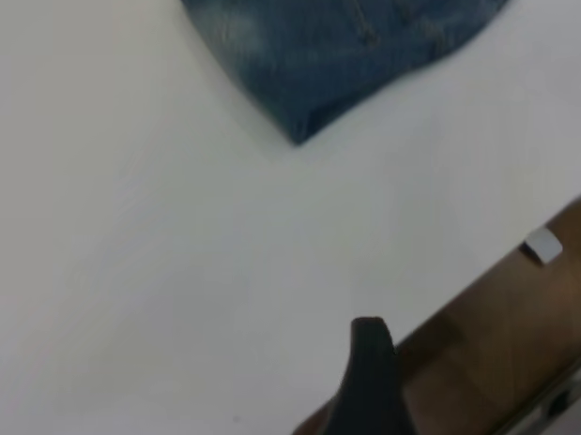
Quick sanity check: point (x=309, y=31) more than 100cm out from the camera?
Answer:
no
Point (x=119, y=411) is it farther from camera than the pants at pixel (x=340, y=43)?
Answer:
no
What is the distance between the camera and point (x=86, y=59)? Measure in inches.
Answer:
Close to 25.2in.
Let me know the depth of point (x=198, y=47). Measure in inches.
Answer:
It's 25.1in away.
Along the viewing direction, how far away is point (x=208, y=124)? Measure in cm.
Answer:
59.2cm, roughly.
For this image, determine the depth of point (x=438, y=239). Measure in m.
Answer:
Depth: 0.526m.
